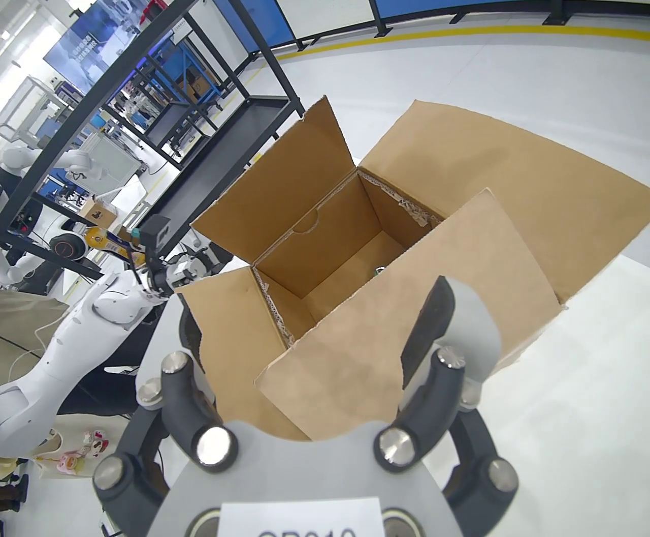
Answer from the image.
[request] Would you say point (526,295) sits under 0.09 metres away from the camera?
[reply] no
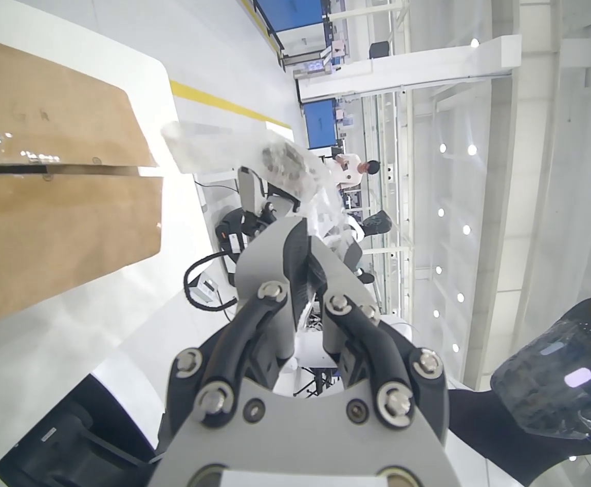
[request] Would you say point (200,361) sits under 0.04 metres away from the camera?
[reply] no
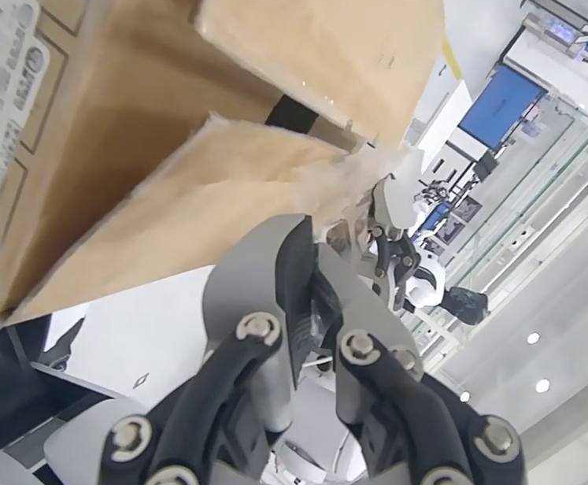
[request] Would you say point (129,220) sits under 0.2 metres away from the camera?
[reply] yes
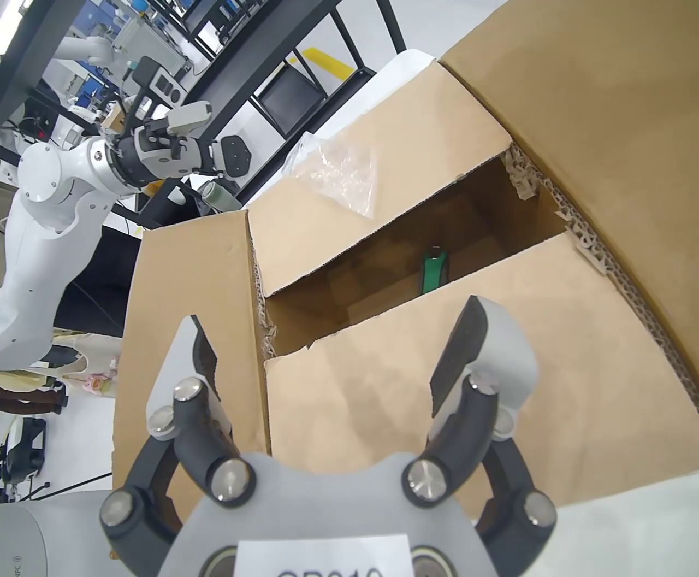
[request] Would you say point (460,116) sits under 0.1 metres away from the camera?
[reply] no
